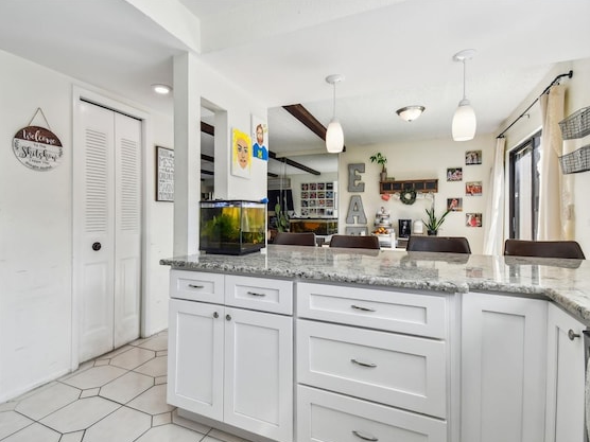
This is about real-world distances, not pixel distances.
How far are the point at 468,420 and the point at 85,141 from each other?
9.33ft

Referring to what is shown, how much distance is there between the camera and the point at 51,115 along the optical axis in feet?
6.91

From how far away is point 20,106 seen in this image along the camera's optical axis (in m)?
1.94

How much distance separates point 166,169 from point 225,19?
5.28 feet

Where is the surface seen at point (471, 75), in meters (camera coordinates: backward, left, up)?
(-2.15, -1.19, 0.98)

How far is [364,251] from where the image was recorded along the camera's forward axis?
2109mm

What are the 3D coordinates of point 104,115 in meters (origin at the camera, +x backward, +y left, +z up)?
(-2.49, 1.54, 0.86)

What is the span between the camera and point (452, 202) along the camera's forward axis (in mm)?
4730

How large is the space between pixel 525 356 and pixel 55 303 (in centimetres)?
268

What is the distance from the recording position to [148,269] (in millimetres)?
2838

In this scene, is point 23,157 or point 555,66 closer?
point 23,157

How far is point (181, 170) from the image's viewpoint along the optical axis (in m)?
1.90

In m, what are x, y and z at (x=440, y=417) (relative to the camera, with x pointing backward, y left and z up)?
(-1.15, -0.53, -0.71)

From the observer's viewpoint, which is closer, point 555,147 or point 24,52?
point 24,52

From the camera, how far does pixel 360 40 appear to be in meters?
1.74

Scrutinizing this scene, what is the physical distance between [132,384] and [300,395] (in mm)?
1366

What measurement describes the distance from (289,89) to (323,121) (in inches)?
66.0

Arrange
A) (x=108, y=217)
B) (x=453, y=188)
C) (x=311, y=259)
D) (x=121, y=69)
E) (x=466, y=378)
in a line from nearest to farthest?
(x=466, y=378) < (x=311, y=259) < (x=121, y=69) < (x=108, y=217) < (x=453, y=188)

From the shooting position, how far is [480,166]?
4.62 meters

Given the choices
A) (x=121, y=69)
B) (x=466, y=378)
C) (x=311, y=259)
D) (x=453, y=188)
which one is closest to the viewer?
(x=466, y=378)

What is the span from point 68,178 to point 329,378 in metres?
2.21

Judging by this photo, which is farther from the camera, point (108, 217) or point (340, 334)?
point (108, 217)

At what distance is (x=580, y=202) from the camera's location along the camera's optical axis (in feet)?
7.32
